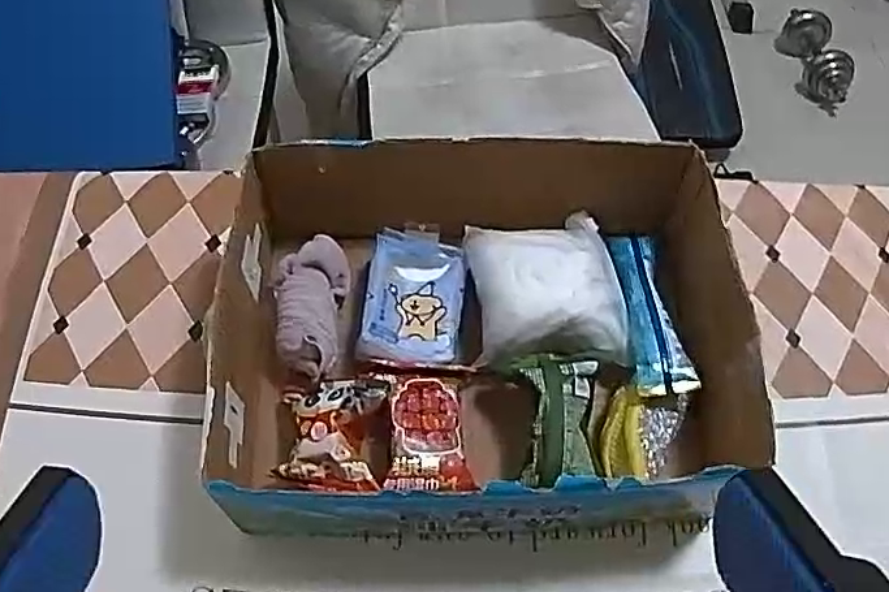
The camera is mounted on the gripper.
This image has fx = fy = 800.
### Suppose a coordinate system puts the orange snack at a lower x than the yellow packet located at (626, 436). Toward which image side, right or left, does x increase?
right

### Someone sees this photo directly on a screen. Which half, left or right, should they look at to find the part of the lilac cloth located at (310, 315)?
left

### Once the picture is rotated 180 degrees, which would have the larger top-origin y pixel value, the red pack located at (431, 436) or the long blue packet located at (648, 312)?
the long blue packet

